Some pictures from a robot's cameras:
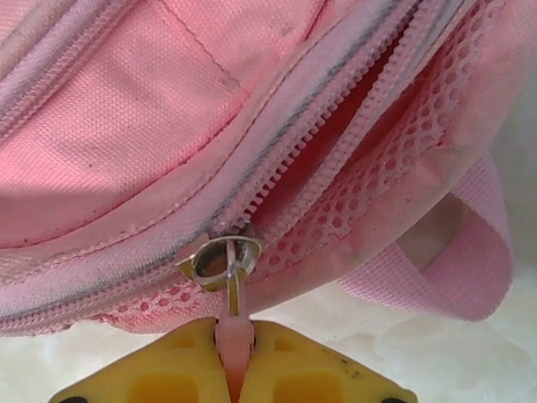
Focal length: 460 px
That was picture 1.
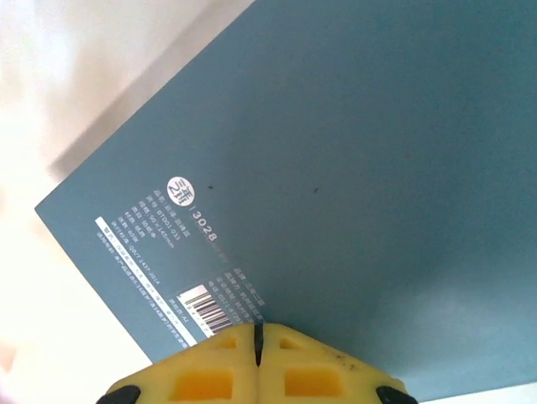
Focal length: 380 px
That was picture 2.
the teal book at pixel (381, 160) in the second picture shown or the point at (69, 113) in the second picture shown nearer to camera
The teal book at pixel (381, 160) in the second picture shown
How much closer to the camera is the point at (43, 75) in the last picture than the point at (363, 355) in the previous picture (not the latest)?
2.4 in
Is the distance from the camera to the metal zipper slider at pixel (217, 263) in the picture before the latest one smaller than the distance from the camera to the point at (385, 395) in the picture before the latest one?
No
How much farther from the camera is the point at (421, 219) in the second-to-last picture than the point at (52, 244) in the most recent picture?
1.3 in
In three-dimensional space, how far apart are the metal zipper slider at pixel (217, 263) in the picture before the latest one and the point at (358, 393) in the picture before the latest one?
1.8 in
